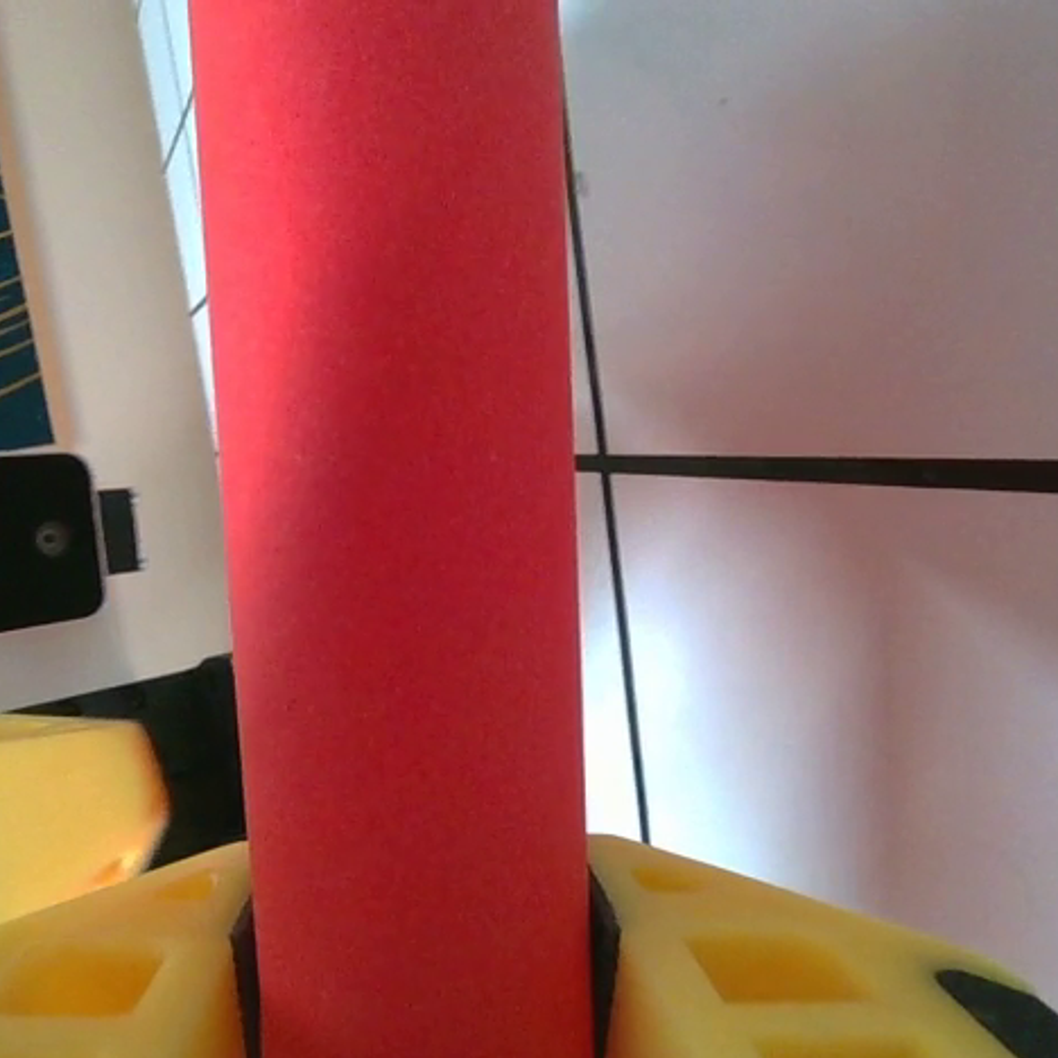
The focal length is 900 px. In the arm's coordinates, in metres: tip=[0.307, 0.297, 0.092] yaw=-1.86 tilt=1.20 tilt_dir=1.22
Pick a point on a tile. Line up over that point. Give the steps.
Tile: at (839, 243)
Going straight down, the gripper lands at: (976, 711)
Gap right in the image ≈ -0.034 m
Gap up in the image ≈ 0.057 m
Image right, in the arm's axes = (cos(yaw), sin(yaw)) = (cos(-1.86), sin(-1.86)) = (-0.285, -0.958)
Image up, in the arm's axes = (-sin(yaw), cos(yaw)) = (0.958, -0.285)
Move = gap right × image right + gap up × image up = -0.034 × (-0.285, -0.958) + 0.057 × (0.958, -0.285) = (0.064, 0.016) m
New position = tip + move = (0.307, 0.297) + (0.064, 0.016) = (0.371, 0.313) m
Distance to move = √(0.064² + 0.016²) = 0.066 m
Lined up already (within 0.02 m)? 0.066 ≥ 0.02, so no
